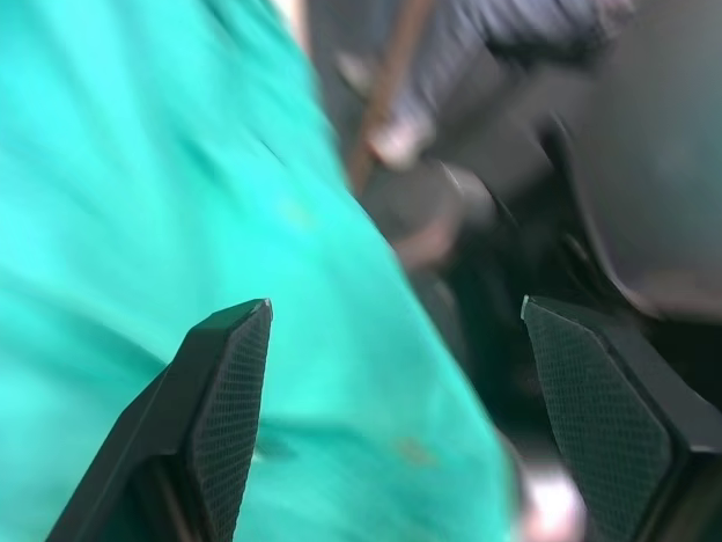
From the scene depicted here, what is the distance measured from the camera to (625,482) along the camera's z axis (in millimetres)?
69

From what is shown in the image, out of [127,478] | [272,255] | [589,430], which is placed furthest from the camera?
[272,255]

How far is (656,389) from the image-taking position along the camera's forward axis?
0.219 feet

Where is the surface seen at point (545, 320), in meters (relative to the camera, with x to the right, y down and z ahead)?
(0.040, 0.011, 0.099)

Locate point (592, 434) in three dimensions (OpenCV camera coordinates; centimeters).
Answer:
(4.0, 2.8, 7.8)

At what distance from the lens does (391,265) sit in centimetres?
19.7

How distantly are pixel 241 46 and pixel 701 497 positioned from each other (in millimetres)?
222

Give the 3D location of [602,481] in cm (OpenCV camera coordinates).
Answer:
(4.0, 3.5, 7.5)

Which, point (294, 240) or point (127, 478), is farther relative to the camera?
point (294, 240)

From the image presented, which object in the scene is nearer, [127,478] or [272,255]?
[127,478]

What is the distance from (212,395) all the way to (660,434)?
0.06 meters

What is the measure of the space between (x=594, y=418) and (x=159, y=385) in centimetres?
7.2

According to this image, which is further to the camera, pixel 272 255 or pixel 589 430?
pixel 272 255

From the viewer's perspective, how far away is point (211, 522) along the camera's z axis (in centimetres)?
6.7

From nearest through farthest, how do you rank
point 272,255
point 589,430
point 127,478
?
point 127,478 < point 589,430 < point 272,255

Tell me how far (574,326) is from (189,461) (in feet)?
0.23

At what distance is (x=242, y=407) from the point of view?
0.273ft

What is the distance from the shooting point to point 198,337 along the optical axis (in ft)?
0.26

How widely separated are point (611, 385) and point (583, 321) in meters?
0.01

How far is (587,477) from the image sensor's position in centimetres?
8.0

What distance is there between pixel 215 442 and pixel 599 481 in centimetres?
6.3

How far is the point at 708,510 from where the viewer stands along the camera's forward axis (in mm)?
61

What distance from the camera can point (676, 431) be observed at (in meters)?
0.06
